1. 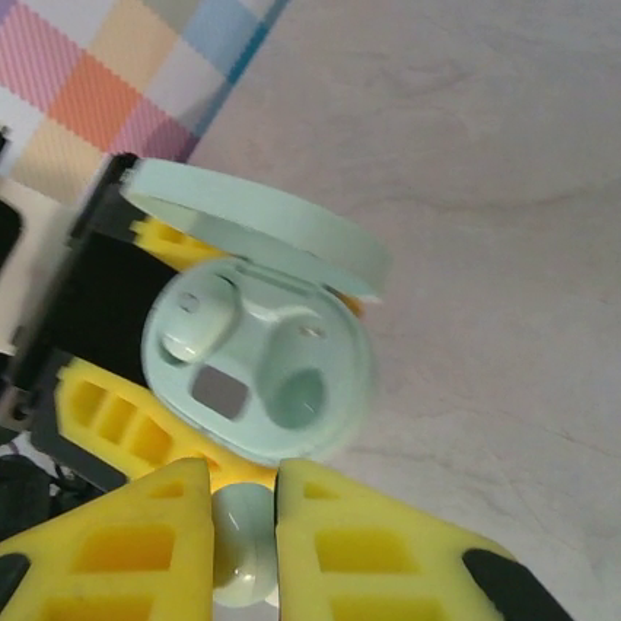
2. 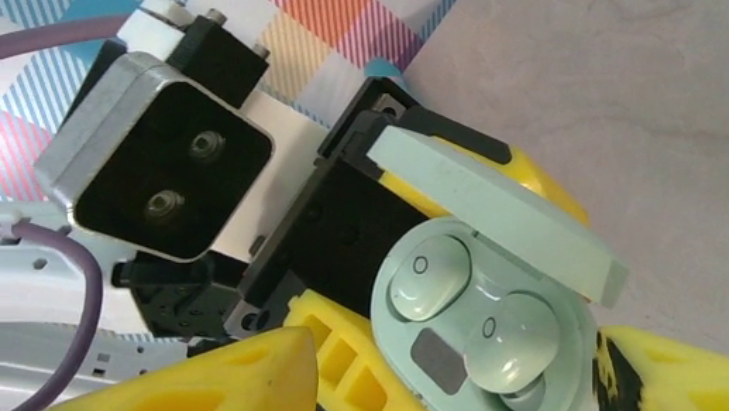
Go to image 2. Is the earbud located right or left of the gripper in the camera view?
right
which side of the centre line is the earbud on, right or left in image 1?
left
